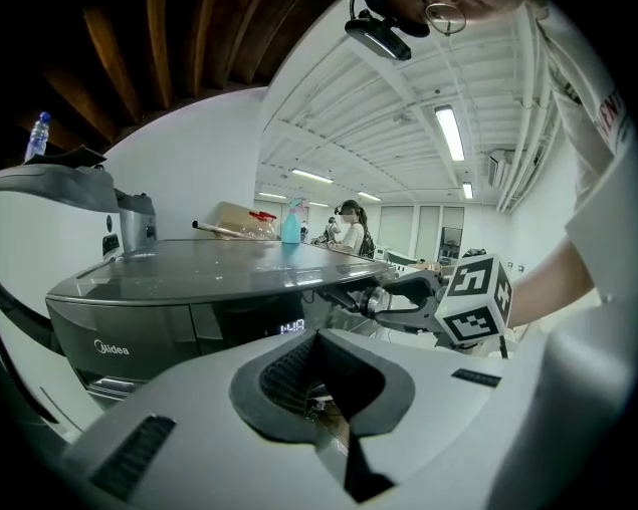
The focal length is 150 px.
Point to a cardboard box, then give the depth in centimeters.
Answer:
[230,215], 125.4 centimeters

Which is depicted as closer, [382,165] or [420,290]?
[420,290]

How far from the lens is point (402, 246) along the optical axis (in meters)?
4.650

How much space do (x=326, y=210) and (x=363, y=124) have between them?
4087mm

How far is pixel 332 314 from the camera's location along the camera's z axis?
8.24 inches

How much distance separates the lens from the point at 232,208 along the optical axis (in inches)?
51.11

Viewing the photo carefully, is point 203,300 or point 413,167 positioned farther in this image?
point 413,167

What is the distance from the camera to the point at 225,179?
1.267 meters

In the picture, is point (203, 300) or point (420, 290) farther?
point (420, 290)

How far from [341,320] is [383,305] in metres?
0.096

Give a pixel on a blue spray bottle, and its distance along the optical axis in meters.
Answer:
(290, 224), 0.618 meters

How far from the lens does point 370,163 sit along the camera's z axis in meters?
3.135

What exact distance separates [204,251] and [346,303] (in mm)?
334

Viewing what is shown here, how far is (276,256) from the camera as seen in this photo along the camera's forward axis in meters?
0.332

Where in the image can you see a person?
(353,224)

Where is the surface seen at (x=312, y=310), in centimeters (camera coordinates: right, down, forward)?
(-0.8, 7.2, 18.7)

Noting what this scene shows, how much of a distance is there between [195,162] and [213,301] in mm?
1621

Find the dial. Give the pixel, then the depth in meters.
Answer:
[376,298], 0.252 meters

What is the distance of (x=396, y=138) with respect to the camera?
2.014 metres

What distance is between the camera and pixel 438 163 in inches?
93.26

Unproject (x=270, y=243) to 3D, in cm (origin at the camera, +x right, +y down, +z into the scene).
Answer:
(-18.9, -4.5, 57.5)
